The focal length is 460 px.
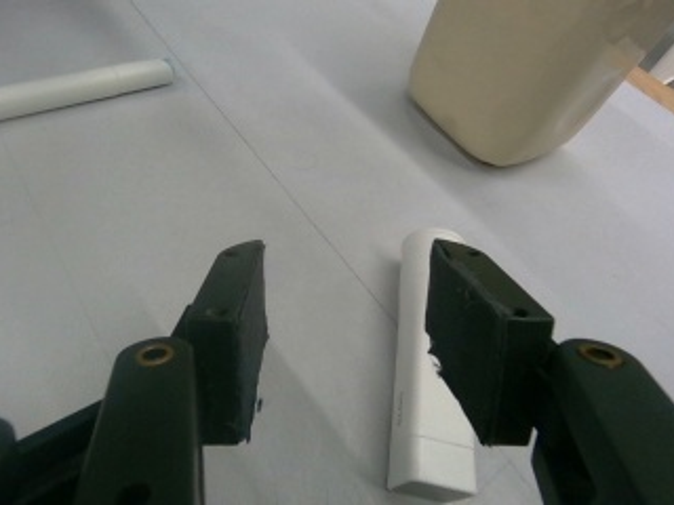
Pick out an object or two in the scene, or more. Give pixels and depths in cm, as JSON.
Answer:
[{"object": "short flat tube", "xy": [422, 377], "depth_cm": 13.9}]

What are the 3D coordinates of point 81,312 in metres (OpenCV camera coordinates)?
(-0.083, 0.019, 0.143)

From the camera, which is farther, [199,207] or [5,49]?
[5,49]

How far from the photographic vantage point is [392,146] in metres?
0.235

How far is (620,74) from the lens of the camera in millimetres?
213

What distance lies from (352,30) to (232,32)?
0.081 metres

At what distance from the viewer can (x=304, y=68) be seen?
0.257 metres

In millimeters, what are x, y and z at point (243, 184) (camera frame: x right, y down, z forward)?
(-40, -29, 194)

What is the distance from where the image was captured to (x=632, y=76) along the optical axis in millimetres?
411

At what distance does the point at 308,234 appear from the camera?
0.187 meters

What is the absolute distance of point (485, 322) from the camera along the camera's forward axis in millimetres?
75

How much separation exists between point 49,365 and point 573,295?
20.3 centimetres

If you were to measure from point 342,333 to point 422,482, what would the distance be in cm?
5.6

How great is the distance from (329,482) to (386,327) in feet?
0.190

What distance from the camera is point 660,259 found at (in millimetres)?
235

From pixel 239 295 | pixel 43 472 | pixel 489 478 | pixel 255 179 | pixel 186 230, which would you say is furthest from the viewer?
pixel 255 179

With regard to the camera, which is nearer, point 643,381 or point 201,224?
point 643,381

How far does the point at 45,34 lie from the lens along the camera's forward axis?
21.9 centimetres
